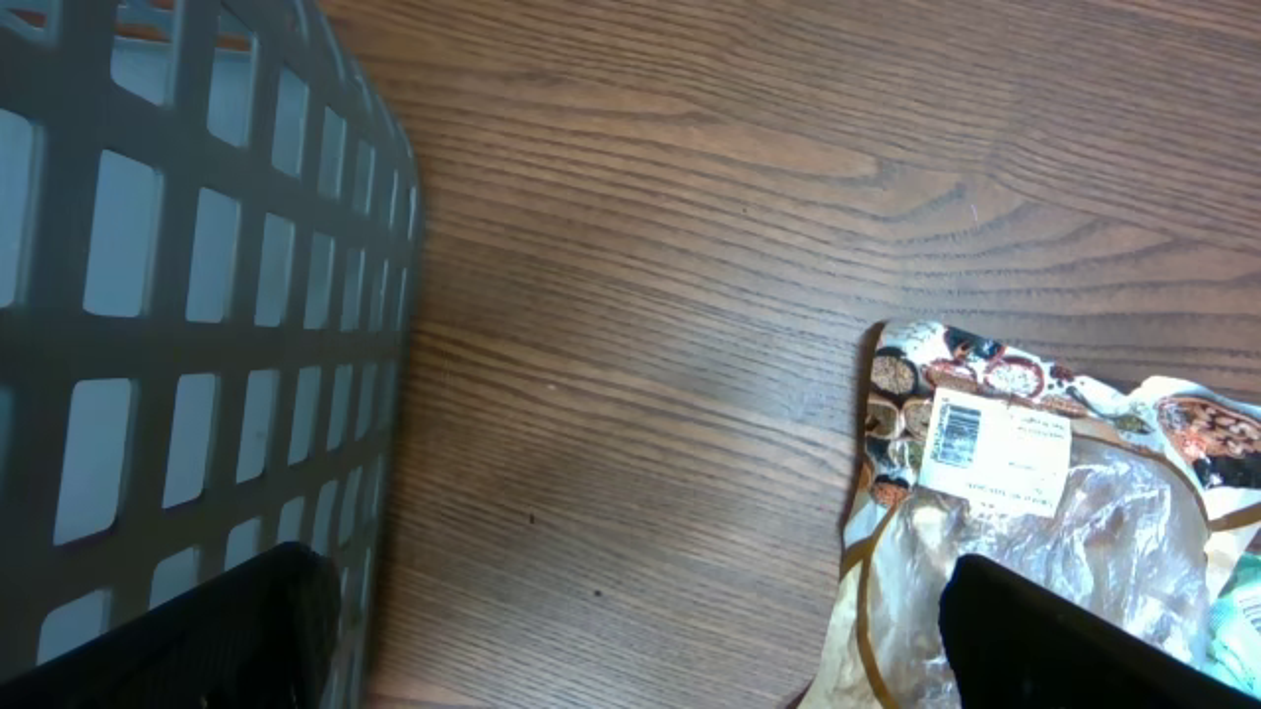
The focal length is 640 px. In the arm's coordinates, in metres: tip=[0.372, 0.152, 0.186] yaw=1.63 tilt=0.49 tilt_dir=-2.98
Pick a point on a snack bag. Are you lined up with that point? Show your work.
Snack bag: at (1053, 473)
Where the gripper would land: (653, 443)
Error right in the picture: about 0.153 m
Error up in the picture: about -0.005 m
Picture right, in the arm's axes = (cos(yaw), sin(yaw)) = (cos(1.63), sin(1.63)) = (-0.059, 0.998)
Picture up, in the arm's axes = (-sin(yaw), cos(yaw)) = (-0.998, -0.059)
Move = error right * picture right + error up * picture up = 0.153 * (-0.059, 0.998) + (-0.005) * (-0.998, -0.059) = (-0.004, 0.153) m
Goal = tip + move = (0.372, 0.152) + (-0.004, 0.153) = (0.368, 0.305) m
Length of the move = sqrt((-0.004)^2 + 0.153^2) = 0.153 m
Lined up (within 0.02 m)? 0.153 >= 0.02, so no
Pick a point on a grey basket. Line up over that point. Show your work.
Grey basket: at (129, 127)
Where the gripper would land: (653, 443)
Error right in the picture: about -0.086 m
Error up in the picture: about 0.071 m
Picture right, in the arm's axes = (cos(yaw), sin(yaw)) = (cos(1.63), sin(1.63)) = (-0.059, 0.998)
Picture up, in the arm's axes = (-sin(yaw), cos(yaw)) = (-0.998, -0.059)
Move = error right * picture right + error up * picture up = -0.086 * (-0.059, 0.998) + 0.071 * (-0.998, -0.059) = (-0.066, -0.090) m
Goal = tip + move = (0.372, 0.152) + (-0.066, -0.090) = (0.306, 0.062) m
Length of the move = sqrt((-0.066)^2 + (-0.090)^2) = 0.112 m
Already lined up (within 0.02 m)? 0.112 >= 0.02, so no
